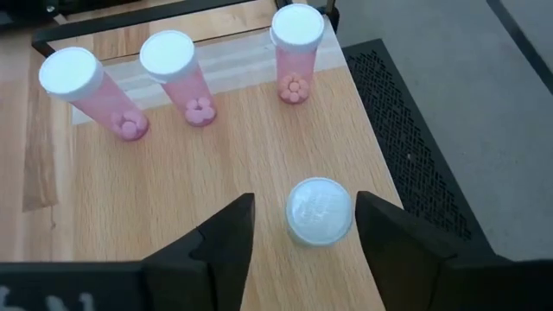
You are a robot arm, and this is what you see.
What's the actual width across the white cap at column 320, row 210?
A. 25 mm B. 13 mm C. 49 mm
Answer: A
From where this photo was taken, how far away is the shelf at column 173, row 190?
A. 173 mm B. 82 mm
Answer: A
